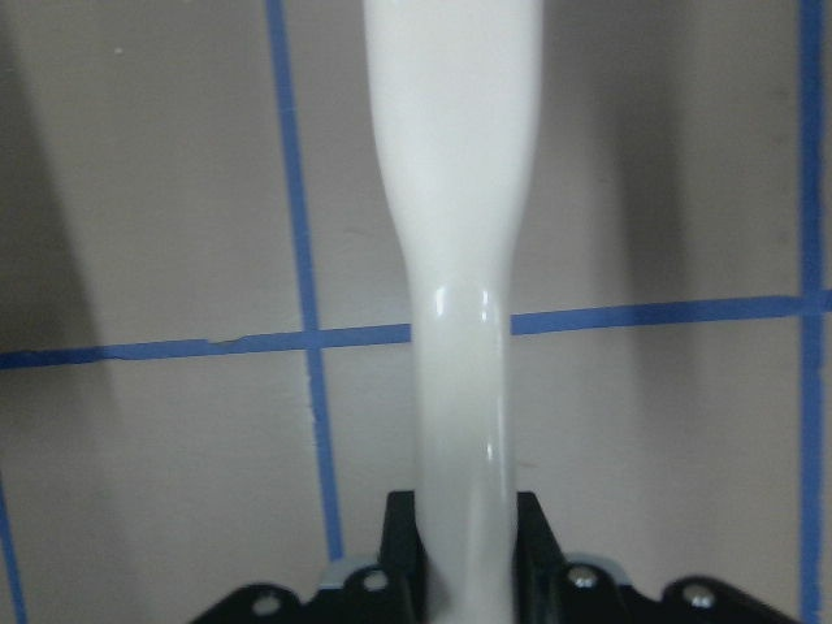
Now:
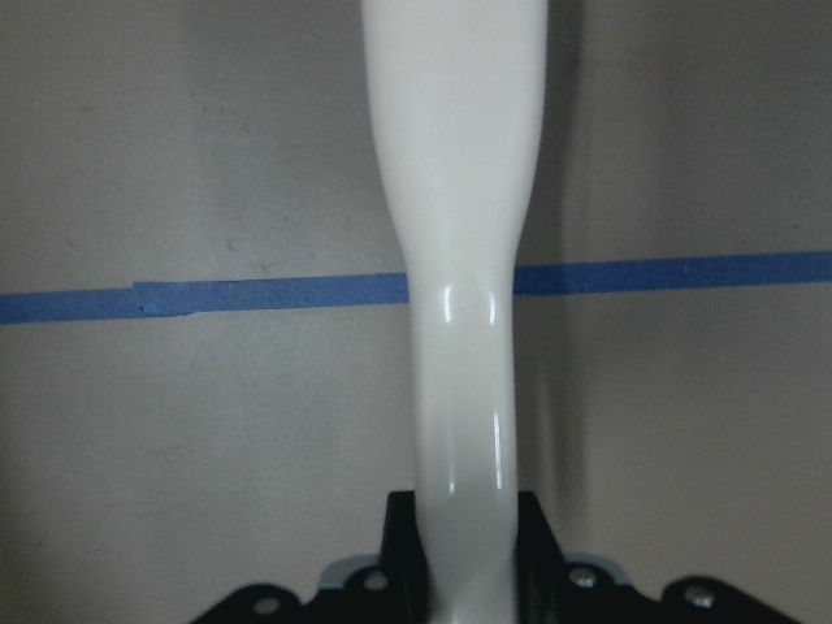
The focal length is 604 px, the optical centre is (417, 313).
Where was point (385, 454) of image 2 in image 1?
out of view
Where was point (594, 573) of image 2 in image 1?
on the gripper
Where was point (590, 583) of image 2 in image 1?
on the gripper
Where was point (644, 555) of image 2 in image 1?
out of view
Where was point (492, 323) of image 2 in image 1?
moved
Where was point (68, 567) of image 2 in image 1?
out of view
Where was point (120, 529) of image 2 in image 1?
out of view
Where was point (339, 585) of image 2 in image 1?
on the gripper
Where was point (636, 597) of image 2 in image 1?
on the gripper
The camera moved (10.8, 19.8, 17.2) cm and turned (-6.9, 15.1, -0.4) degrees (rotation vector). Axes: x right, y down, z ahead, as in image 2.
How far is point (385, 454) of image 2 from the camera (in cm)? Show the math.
Same point in image 1: out of view, so can't triangulate
Depth ≈ 20.7 cm
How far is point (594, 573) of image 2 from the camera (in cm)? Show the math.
Same point in image 1: it moves with the camera, so can't triangulate
Depth ≈ 11.3 cm
